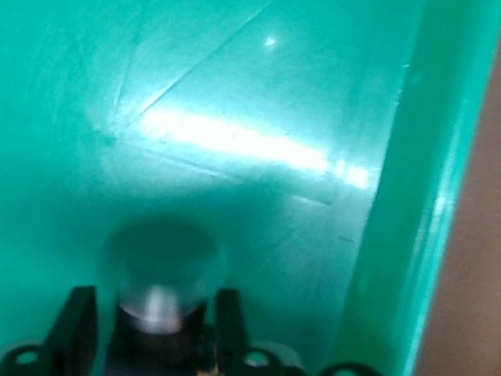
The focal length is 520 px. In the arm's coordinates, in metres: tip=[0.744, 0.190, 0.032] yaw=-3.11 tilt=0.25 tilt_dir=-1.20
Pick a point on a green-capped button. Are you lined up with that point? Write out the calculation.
Green-capped button: at (159, 271)
Going straight down, the gripper lands at: (157, 320)
Error right in the image ≈ 0.003 m
Error up in the image ≈ 0.017 m
Image right, in the arm's axes = (cos(yaw), sin(yaw)) = (cos(-3.11), sin(-3.11)) = (-1.000, -0.032)
Image up, in the arm's axes = (-sin(yaw), cos(yaw)) = (0.032, -1.000)
Move = error right * image right + error up * image up = 0.003 * (-1.000, -0.032) + 0.017 * (0.032, -1.000) = (-0.002, -0.017) m
Goal = tip + move = (0.744, 0.190) + (-0.002, -0.017) = (0.742, 0.173) m
Length of the move = sqrt((-0.002)^2 + (-0.017)^2) = 0.017 m
Lined up (within 0.02 m)? 0.017 < 0.02, so yes
